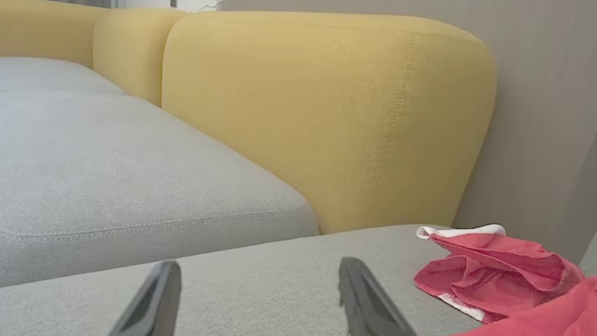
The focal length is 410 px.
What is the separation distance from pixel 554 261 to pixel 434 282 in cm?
10.7

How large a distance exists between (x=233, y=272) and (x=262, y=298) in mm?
59

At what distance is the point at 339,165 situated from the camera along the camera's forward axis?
80.1 cm

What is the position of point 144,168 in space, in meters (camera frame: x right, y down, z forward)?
(-0.272, -0.001, 0.712)

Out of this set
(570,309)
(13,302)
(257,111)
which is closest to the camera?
(570,309)

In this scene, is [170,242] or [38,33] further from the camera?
[38,33]

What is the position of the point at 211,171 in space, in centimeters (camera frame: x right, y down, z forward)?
(-16.5, 0.7, 77.5)

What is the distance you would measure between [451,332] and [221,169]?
1.797ft

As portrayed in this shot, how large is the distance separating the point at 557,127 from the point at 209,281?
72.8 centimetres

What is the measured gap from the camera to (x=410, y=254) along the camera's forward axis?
524mm

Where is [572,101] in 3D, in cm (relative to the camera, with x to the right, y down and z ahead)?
(48.5, -11.5, 79.2)

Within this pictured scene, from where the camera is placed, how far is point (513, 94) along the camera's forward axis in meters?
0.878

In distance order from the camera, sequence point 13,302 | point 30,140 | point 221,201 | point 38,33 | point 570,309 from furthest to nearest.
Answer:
point 38,33, point 30,140, point 221,201, point 13,302, point 570,309

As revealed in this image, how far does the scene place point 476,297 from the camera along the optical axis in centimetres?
40.4

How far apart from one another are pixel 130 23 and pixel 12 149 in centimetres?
126.5

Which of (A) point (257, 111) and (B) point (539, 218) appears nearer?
(B) point (539, 218)

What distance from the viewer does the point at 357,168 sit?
0.776m

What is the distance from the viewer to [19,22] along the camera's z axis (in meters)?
2.306

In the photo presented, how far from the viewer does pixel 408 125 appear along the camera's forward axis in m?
0.745

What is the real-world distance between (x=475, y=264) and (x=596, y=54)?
563mm

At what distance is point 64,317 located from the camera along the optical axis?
0.292 metres

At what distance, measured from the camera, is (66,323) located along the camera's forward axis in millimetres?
283

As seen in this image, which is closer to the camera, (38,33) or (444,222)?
(444,222)
